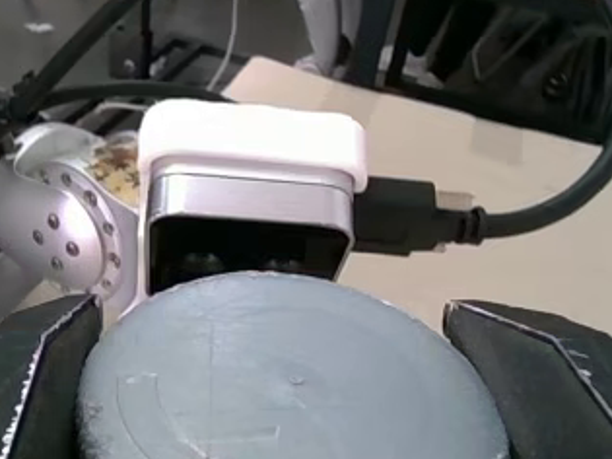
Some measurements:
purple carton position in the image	Not in the image.
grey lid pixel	(286, 446)
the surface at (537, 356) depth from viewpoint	0.081 m.
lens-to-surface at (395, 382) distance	0.086 m.
